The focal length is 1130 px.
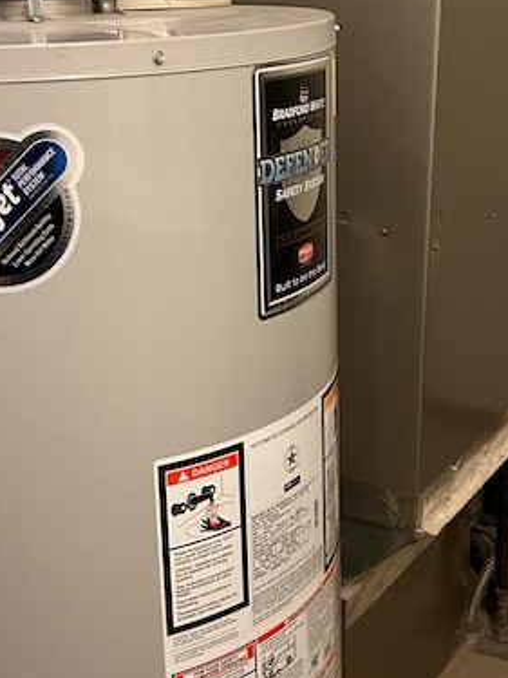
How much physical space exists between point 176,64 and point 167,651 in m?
0.50

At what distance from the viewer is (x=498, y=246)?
5.65 feet

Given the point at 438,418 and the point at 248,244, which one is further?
the point at 438,418

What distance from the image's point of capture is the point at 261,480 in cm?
102

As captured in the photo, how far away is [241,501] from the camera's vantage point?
1.00m

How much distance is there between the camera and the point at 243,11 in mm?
1125

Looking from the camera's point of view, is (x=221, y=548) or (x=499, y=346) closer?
(x=221, y=548)

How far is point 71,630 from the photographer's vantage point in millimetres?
951

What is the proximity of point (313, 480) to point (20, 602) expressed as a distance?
0.31 metres

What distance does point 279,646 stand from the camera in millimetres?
1083

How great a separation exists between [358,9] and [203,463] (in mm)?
708

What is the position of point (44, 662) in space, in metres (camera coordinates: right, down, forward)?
(-0.18, 0.27, 0.96)

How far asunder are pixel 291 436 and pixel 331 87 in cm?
32

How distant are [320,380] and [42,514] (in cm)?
31

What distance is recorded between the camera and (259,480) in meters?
1.01

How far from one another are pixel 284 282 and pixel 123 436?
202 mm

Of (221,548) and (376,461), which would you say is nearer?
(221,548)

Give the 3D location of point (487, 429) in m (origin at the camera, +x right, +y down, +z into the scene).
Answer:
(0.38, 0.15, 1.81)

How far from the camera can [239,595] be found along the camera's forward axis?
1.02m

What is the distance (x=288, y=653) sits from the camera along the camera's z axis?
1.10 m

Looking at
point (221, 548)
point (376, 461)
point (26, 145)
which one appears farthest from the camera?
point (376, 461)

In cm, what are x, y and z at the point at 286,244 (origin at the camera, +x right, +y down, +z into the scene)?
(3, -8, 99)

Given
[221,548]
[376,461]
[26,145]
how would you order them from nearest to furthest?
[26,145] < [221,548] < [376,461]
